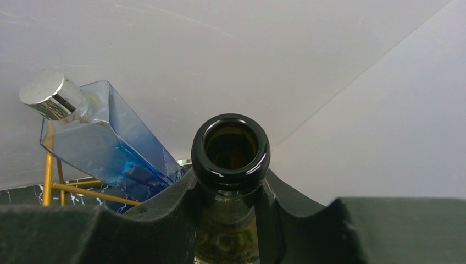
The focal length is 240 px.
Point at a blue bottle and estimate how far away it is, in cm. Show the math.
Location: (96, 136)
Edges: (66, 163), (130, 108)
Size in pixels = √((130 − 66)² + (163 − 108)²) = 84 px
True size ≈ 7.7 cm
Distance = focal length × true size ÷ size in pixels = 240 × 7.7 ÷ 84 = 22.0 cm
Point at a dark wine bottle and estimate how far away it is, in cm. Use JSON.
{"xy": [230, 151], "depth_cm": 11.9}
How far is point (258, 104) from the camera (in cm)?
42.8
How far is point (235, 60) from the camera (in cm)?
31.8
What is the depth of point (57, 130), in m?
0.192
